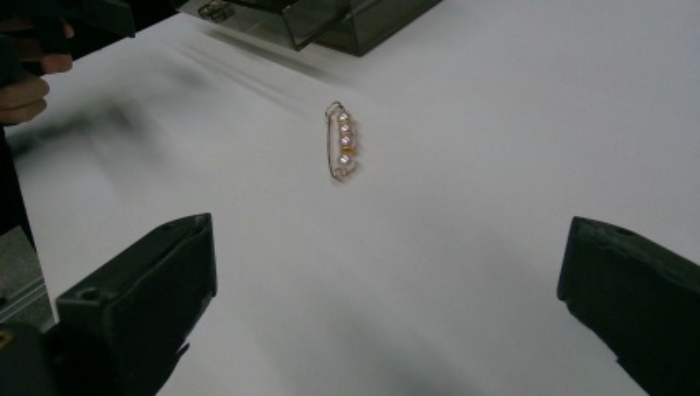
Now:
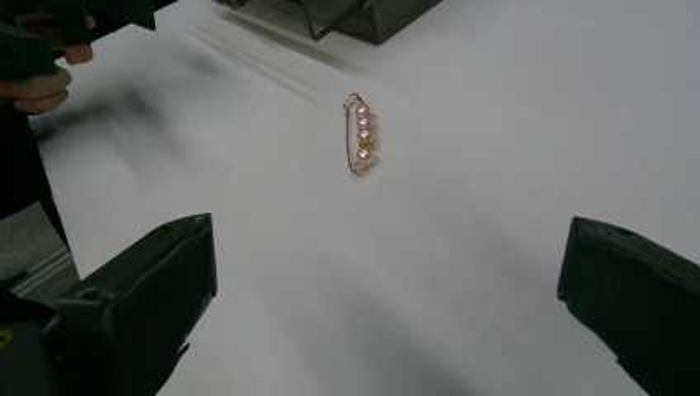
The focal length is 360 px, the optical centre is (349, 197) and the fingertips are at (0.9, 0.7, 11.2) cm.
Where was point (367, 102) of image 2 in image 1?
[349, 110]
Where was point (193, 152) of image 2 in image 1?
[174, 163]
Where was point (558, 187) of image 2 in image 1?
[551, 189]
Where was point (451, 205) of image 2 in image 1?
[436, 209]
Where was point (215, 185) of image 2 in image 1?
[194, 195]
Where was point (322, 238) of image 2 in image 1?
[303, 245]
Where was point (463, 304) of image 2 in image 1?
[452, 309]
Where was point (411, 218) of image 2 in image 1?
[395, 222]
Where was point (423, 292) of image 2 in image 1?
[409, 298]
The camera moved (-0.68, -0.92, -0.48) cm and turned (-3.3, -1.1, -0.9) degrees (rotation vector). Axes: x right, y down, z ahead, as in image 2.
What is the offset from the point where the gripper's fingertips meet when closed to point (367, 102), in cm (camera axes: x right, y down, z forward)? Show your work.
Match in image 1: (349, 110)
Lens distortion: small
Corrected for the turn = (349, 110) rotated by (3.3, 1.1, 0.9) degrees = (358, 88)
Shift in y = 88 − 102 = -14 px
Pixels from centre = 88 − 197 = -109 px
Depth = (focal length × move down − pixels from centre × move ahead) / shift = (360 × (-0.92) − (-109) × (-0.48)) / (-14) = (-331.2 − 52.32) / (-14) = -383.52 / (-14) = 27.4 cm
Right of the camera = (x − centre x) × depth / focal length = (367 − 349) × 27.4 / 360 = 1.4 cm
Down from the camera = (y − centre y) × depth / focal length = (102 − 197) × 27.4 / 360 = -7.2 cm
Offset = (right, down, depth) − fingertips = (1.4, -7.2, 27.4) − (0.9, 0.7, 11.2) = (0.5, -7.9, 16.2) cm
Would closing now pinch that exact spot? no
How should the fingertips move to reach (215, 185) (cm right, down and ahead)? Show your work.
Match in image 1: (194, 195)
Lens distortion: small
Corrected for the turn = (194, 195) rotated by (3.3, 1.1, 0.9) degrees = (202, 172)
Shift in x = 202 − 215 = -13 px
Pixels from centre = 202 − 349 = -147 px
Depth = (focal length × move right − pixels from centre × move ahead) / shift = (360 × (-0.68) − (-147) × (-0.48)) / (-13) = (-244.8 − 70.56) / (-13) = -315.36 / (-13) = 24.3 cm
Right of the camera = (x − centre x) × depth / focal length = (215 − 349) × 24.3 / 360 = -9.0 cm
Down from the camera = (y − centre y) × depth / focal length = (185 − 197) × 24.3 / 360 = -0.8 cm
Offset = (right, down, depth) − fingertips = (-9.0, -0.8, 24.3) − (0.9, 0.7, 11.2) = (-9.9, -1.5, 13.1) cm
Would closing now pinch that exact spot? no
